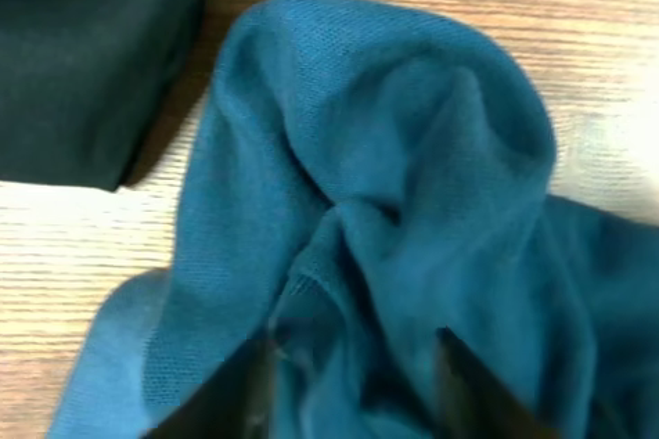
Which direction, right or left, gets the dull-blue garment @ (374, 230) over to the black garment @ (57, 21)?

left

Which direction on screen, down or up, brings the dull-blue garment @ (374, 230) to the black garment @ (57, 21)?

up

